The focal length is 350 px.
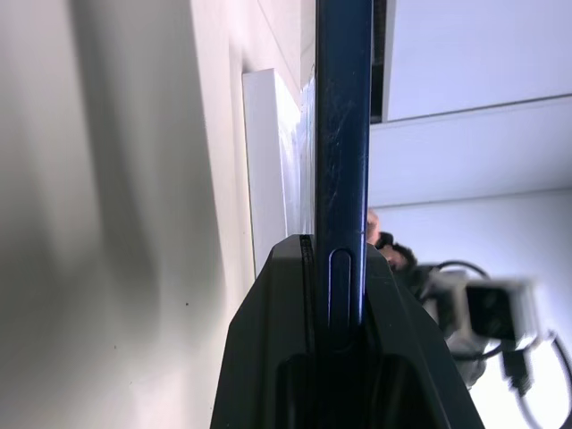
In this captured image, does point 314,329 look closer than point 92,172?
Yes

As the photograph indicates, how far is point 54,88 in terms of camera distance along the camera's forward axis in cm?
10.2

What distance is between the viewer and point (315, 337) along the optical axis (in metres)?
0.063

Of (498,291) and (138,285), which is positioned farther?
(498,291)

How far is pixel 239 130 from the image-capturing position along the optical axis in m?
0.266

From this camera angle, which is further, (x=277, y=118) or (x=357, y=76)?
(x=277, y=118)

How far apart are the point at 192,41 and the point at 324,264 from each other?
0.542 feet

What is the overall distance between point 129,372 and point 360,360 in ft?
0.303

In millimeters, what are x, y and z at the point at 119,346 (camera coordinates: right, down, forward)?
(-55, 43, 116)

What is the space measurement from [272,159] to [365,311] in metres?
0.202

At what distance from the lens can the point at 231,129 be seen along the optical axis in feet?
0.812

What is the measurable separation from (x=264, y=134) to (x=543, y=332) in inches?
9.12

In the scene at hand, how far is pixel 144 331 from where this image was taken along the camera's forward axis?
129 millimetres

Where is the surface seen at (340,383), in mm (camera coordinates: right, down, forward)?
(10, 30, 63)

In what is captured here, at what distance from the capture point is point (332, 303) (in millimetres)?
63

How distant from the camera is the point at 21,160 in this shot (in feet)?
0.297

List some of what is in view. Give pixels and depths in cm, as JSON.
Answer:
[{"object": "phone", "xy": [343, 133], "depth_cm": 6.2}]

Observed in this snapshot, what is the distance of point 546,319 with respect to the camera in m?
0.228
